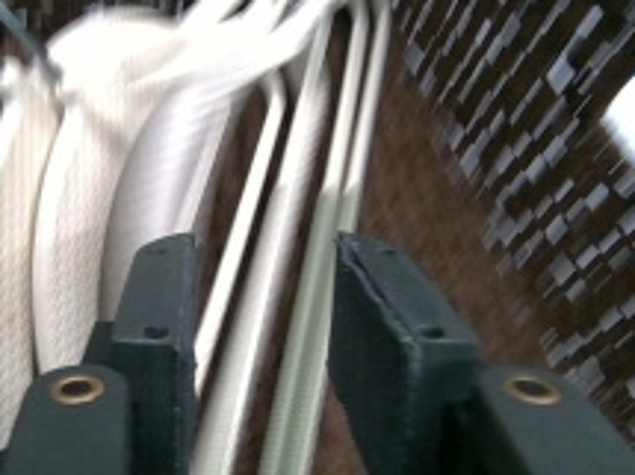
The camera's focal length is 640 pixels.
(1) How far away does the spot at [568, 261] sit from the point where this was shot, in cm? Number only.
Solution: 26.4
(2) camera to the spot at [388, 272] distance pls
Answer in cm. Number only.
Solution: 9.5
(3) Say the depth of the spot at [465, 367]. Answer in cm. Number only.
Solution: 7.9
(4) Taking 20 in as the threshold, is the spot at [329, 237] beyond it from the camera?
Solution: No.
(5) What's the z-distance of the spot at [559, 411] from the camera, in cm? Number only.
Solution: 7.2
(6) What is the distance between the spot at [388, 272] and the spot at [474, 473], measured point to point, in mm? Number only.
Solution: 30
